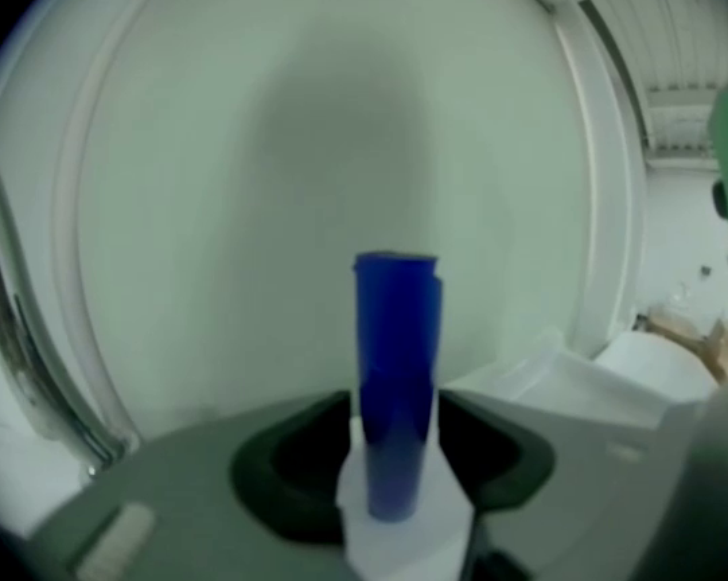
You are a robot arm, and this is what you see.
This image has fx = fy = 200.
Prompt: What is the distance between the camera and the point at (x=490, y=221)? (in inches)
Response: 13.2

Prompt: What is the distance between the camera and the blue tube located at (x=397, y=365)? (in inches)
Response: 2.7

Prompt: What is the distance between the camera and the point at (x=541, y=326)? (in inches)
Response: 19.7

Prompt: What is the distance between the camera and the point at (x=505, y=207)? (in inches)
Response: 13.5

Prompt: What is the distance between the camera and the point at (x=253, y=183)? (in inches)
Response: 8.5

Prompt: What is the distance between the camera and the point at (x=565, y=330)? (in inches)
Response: 24.2

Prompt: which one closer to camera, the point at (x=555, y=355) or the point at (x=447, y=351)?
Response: point at (x=555, y=355)

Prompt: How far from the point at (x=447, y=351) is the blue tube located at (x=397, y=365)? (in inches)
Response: 13.9

